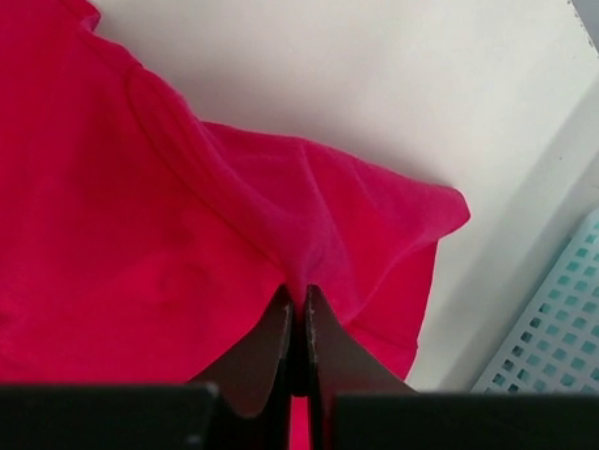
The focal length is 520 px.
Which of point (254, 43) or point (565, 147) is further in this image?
point (565, 147)

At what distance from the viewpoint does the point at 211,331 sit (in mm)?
231

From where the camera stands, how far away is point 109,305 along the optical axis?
21.0 centimetres

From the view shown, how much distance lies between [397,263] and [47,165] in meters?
0.163

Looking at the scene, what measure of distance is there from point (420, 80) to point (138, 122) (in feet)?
0.450

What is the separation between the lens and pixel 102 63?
186 millimetres

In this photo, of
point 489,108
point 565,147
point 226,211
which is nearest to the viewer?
point 226,211

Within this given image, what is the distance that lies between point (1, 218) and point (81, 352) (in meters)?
0.062

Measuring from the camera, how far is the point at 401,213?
9.24 inches

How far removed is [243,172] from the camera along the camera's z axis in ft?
0.676

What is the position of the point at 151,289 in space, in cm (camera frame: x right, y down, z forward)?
(-6.2, 2.7, 21.6)

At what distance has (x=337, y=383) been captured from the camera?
0.251ft

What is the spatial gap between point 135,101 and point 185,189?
0.039m

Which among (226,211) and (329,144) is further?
(329,144)

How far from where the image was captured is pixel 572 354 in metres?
0.277

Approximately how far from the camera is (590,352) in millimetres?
269

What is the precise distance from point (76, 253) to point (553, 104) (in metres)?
0.268

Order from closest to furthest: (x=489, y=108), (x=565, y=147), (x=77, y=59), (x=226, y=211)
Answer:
(x=77, y=59)
(x=226, y=211)
(x=489, y=108)
(x=565, y=147)

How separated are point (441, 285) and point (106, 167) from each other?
0.193 metres

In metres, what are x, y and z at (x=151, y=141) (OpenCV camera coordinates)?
(-0.057, -0.032, 0.198)

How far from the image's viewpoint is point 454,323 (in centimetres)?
31.1

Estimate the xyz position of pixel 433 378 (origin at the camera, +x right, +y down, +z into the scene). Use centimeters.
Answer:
(8.3, 9.5, 31.7)
